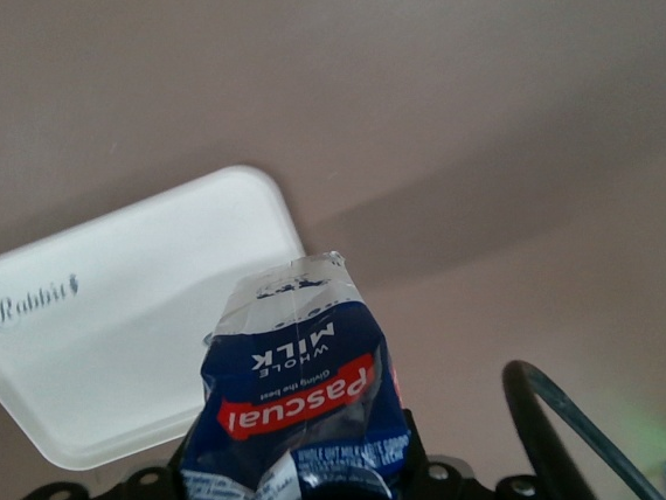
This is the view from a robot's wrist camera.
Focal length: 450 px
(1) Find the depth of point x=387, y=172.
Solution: Around 37.8cm.
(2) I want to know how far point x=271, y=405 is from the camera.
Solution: Around 13.1cm.
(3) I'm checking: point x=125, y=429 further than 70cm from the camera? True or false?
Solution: False.
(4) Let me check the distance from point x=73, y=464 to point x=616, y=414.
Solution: Around 57.4cm.
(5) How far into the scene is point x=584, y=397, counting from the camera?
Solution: Around 47.6cm.
